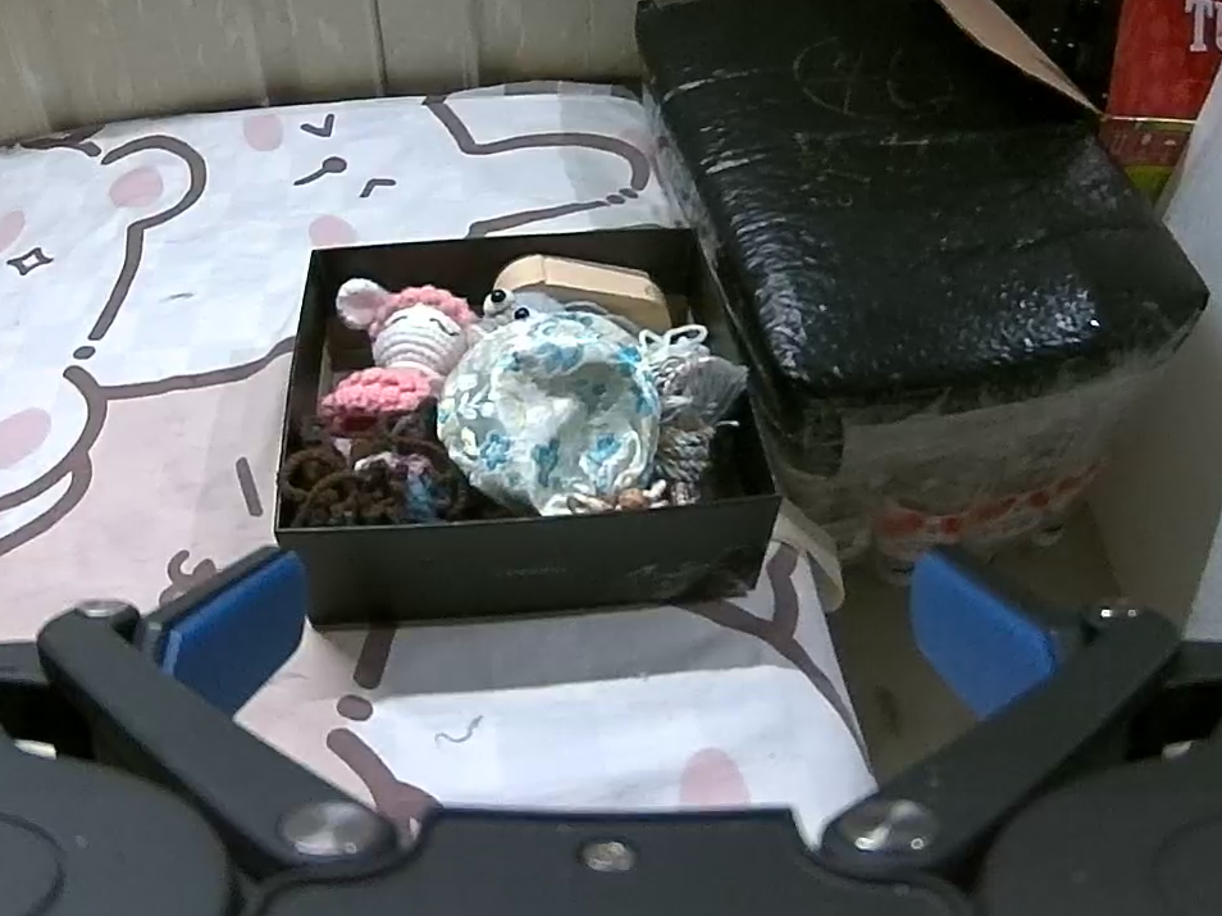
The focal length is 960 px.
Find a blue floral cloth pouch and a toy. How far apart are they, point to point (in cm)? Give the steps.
Blue floral cloth pouch: at (550, 410), depth ≈ 39.4 cm
Toy: at (422, 328), depth ≈ 45.1 cm
Difference in the image plane ≈ 7.4 cm
Depth difference = 45.1 − 39.4 = 5.7 cm
Straight-line distance = √(difference in the image plane² + depth difference²) = √(7.4² + 5.7²) = 9.3 cm
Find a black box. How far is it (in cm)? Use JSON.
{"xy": [671, 554], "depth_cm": 38.3}
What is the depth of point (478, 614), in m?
0.39
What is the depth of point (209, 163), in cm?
63.2
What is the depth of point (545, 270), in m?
0.48
